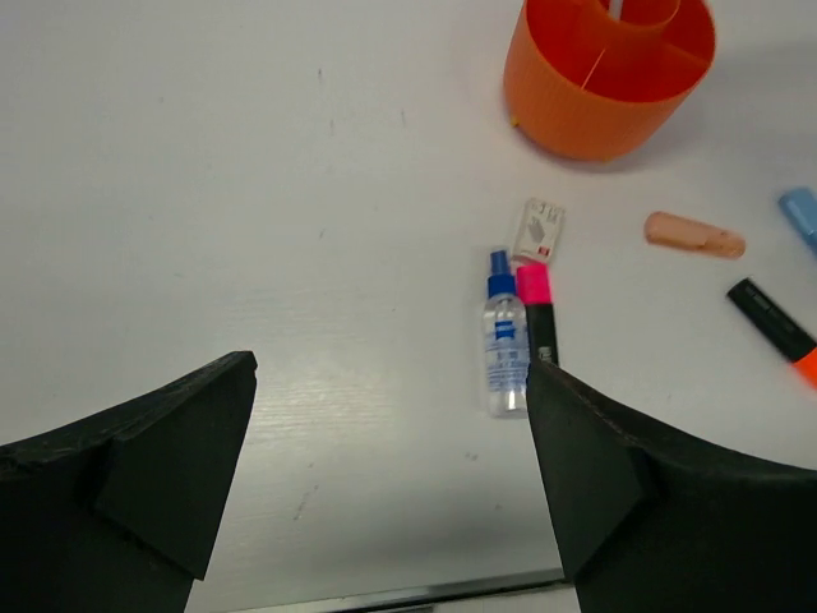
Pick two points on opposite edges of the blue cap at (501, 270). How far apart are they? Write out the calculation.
Real span ≈ 3.5 cm
Edges: (501, 250), (501, 293)
Apparent span = 293 − 250 = 43 px
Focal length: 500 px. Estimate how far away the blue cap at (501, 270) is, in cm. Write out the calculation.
Depth = focal length × real span / apparent span = 500 × 3.5 / 43 = 40.7 cm
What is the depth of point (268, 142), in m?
0.433
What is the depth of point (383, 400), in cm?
37.9
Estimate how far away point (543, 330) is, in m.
0.387
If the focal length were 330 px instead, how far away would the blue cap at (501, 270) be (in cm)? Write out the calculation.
Depth = focal length × real span / apparent span = 330 × 3.5 / 43 = 26.9 cm
